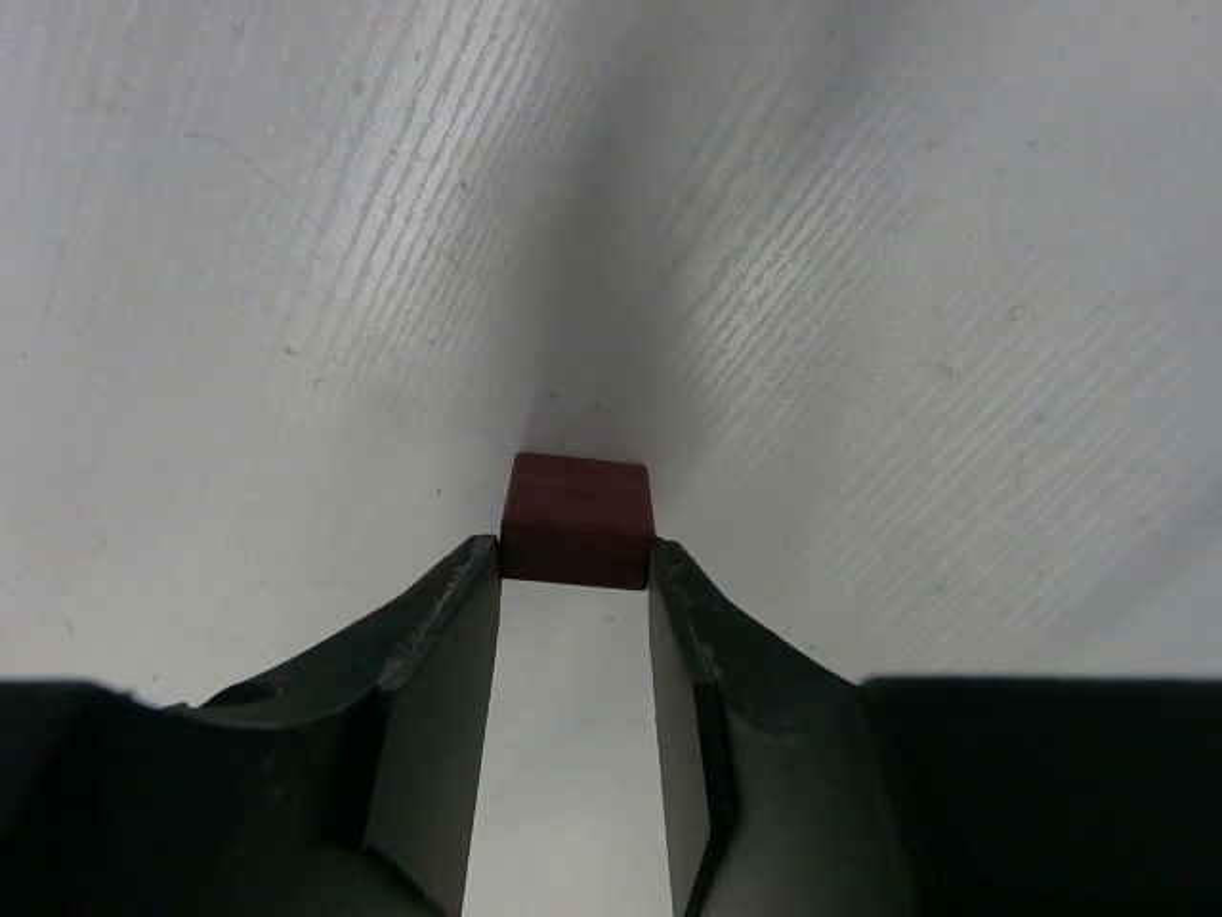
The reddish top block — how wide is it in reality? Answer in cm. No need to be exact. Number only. 3
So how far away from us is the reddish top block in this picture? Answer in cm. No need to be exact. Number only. 14
